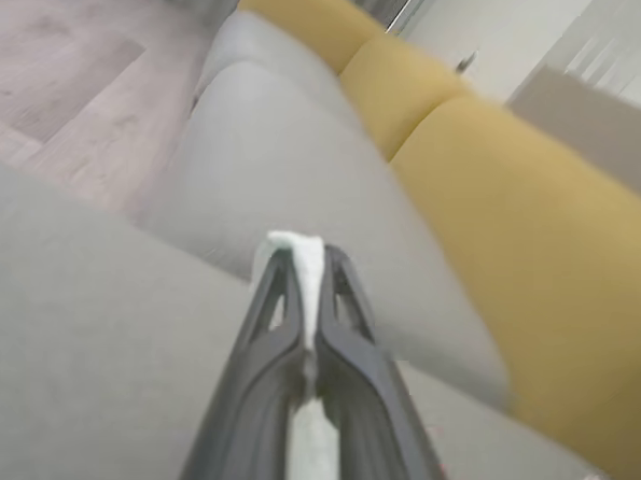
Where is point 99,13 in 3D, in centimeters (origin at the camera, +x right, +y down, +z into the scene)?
(-94.9, -97.6, 218.0)

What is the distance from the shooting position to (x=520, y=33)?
2.088 meters

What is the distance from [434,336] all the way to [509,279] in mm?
327

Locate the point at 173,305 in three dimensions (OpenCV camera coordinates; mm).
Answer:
(-112, 50, 399)

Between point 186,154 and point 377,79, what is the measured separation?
145.1 centimetres

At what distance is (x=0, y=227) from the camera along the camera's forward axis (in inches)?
13.75

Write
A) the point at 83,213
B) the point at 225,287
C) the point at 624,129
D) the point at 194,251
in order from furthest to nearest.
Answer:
the point at 624,129
the point at 194,251
the point at 225,287
the point at 83,213

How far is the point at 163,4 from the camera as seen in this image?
3.116 meters

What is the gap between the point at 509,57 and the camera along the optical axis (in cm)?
206.7

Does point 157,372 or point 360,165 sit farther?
point 360,165

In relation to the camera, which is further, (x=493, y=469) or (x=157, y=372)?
(x=493, y=469)

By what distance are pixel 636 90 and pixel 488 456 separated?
1.746 m

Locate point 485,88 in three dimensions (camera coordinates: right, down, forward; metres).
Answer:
(0.664, -0.612, 2.110)

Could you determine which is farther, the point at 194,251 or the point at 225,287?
the point at 194,251

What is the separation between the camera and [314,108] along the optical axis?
4.650 ft

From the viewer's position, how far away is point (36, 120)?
1231mm

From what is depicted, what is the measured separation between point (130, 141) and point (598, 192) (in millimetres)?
1168

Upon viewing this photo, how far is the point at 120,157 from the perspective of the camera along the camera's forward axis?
4.408ft

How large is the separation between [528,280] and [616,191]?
257mm

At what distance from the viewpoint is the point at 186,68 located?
2.356 m

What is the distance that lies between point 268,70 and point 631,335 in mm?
1193

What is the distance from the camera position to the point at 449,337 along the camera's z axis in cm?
78.9

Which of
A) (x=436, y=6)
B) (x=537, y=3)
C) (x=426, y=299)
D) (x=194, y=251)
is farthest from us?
(x=436, y=6)
